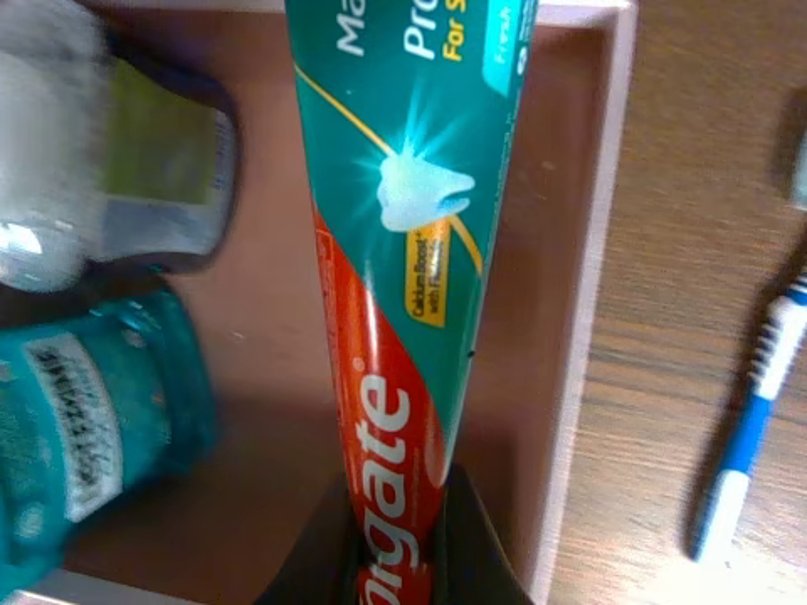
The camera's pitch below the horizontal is 81 degrees.
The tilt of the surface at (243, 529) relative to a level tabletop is 86 degrees.
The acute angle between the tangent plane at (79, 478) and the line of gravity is 0 degrees.
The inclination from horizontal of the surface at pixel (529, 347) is 2 degrees.
